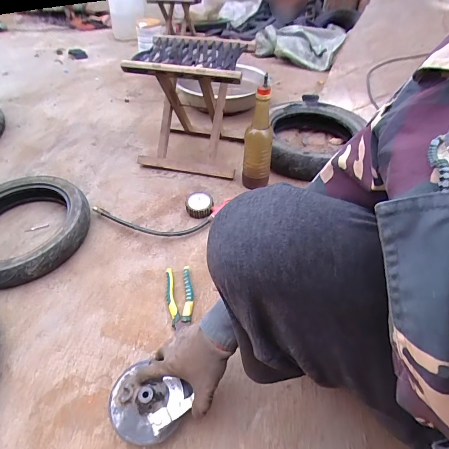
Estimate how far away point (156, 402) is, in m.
0.525
